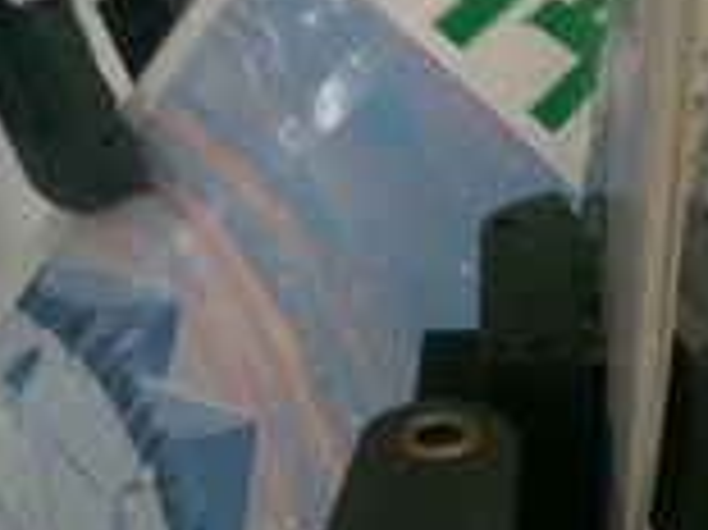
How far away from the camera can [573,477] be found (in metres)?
0.079

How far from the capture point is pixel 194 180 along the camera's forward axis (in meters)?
0.201

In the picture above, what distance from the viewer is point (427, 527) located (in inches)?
2.49

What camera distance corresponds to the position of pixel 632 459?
75mm

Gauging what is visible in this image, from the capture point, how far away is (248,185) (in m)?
0.195

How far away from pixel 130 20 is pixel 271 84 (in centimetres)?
5.5

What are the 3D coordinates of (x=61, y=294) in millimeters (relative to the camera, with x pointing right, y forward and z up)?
(-59, 217, -6)

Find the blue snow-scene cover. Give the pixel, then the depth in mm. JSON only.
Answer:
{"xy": [303, 239], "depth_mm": 189}

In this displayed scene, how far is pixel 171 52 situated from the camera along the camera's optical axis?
0.206 m

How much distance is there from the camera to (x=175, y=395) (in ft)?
0.655

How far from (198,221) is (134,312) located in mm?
23

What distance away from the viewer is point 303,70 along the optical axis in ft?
0.632

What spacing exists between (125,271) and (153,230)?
0.010 metres

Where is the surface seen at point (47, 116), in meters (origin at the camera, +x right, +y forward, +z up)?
(-0.056, 0.196, 0.028)
